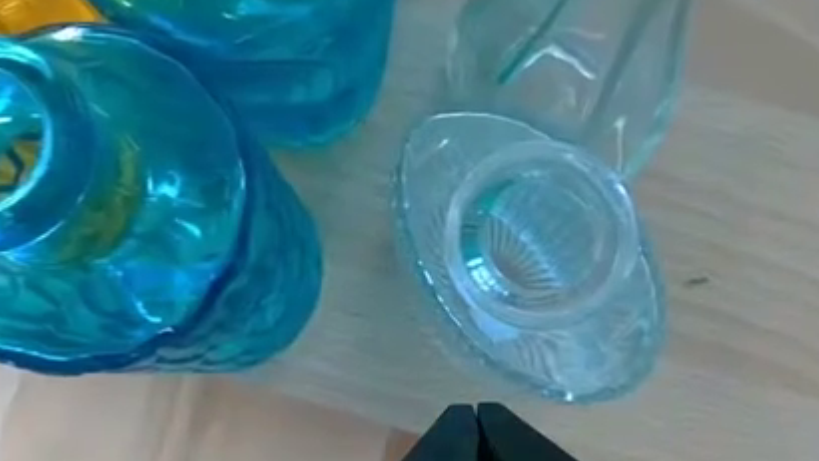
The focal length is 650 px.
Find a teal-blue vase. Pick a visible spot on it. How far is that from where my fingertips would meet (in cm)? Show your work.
Where the fingertips would meet: pixel (481, 436), depth: about 11.0 cm
Teal-blue vase: pixel (108, 246), depth: about 9.9 cm
Forward = object depth - fingertip depth = 9.9 - 11.0 = -1.1 cm
Right of the fingertips: about -5.8 cm
Down from the fingertips: about -3.1 cm
Distance = sqrt(forward^2 + right^2 + down^2) = sqrt((-1.1)^2 + (-5.8)^2 + (-3.1)^2) = 6.7 cm
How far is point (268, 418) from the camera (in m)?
0.235
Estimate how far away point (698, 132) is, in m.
0.197
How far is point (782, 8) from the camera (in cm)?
20.0
